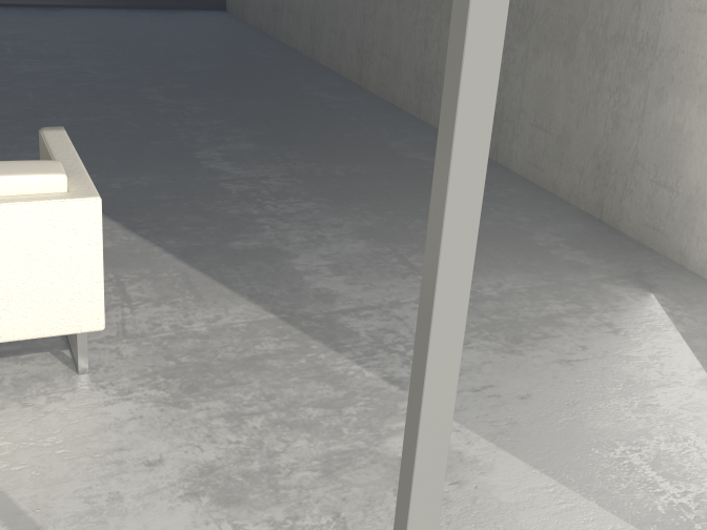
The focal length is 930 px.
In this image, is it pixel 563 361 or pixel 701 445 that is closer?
pixel 701 445

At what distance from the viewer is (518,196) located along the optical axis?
496cm

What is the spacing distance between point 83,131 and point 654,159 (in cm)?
319

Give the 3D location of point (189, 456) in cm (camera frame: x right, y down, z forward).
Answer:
(-45, 53, 259)

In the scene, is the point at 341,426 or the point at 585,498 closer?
the point at 585,498

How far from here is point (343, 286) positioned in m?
3.72

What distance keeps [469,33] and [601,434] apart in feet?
6.92

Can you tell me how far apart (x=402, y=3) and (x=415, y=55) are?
1.31 feet

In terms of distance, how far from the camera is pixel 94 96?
6.24m

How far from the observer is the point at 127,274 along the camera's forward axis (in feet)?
12.0

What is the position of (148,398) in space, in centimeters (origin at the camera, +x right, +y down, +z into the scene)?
(-62, 40, 285)

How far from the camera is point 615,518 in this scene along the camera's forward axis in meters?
2.48

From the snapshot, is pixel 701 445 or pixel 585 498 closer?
pixel 585 498

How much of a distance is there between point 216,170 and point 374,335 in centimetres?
196

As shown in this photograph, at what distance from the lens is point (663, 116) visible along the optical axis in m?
4.22

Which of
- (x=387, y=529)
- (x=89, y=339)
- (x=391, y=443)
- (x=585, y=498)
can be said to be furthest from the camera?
(x=89, y=339)

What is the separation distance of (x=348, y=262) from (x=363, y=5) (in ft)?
11.9

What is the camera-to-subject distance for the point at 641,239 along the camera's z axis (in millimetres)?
4438

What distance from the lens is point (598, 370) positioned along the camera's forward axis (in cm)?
323

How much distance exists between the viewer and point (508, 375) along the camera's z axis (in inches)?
124

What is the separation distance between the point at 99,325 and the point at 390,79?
424cm

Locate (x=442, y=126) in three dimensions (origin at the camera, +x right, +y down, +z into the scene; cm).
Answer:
(10, -16, 106)

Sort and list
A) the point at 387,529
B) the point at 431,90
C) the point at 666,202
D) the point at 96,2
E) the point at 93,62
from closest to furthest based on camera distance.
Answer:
the point at 387,529 < the point at 666,202 < the point at 431,90 < the point at 93,62 < the point at 96,2
